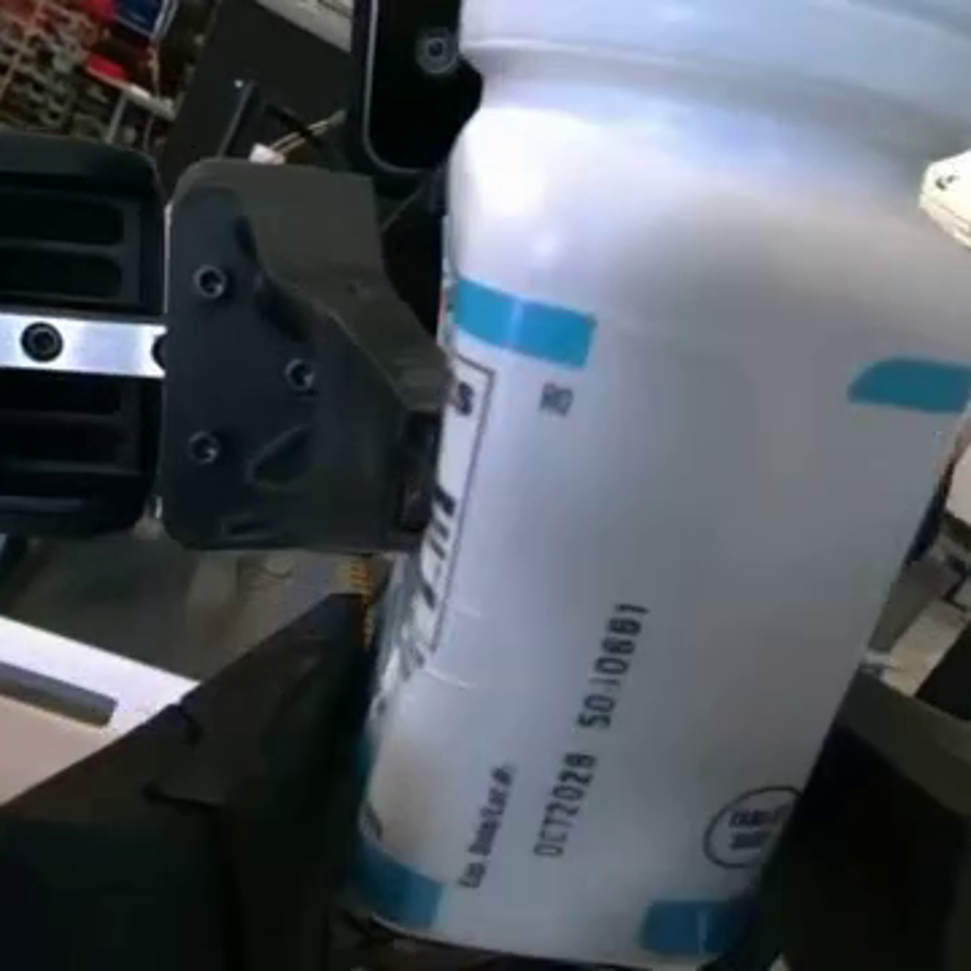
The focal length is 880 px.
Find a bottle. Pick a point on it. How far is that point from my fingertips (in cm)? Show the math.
Where the fingertips would meet: pixel (545, 646), depth ≈ 11.0 cm
Bottle: pixel (718, 327), depth ≈ 6.0 cm
Ahead = object depth - fingertip depth = 6.0 - 11.0 = -5.0 cm
Right of the fingertips ≈ 0.7 cm
Down from the fingertips ≈ -3.0 cm
Straight-line distance = √(ahead² + right² + down²) = √((-5.0)² + 0.7² + (-3.0)²) = 5.9 cm
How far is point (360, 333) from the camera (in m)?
0.094
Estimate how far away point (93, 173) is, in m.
0.140
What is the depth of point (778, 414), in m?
0.062
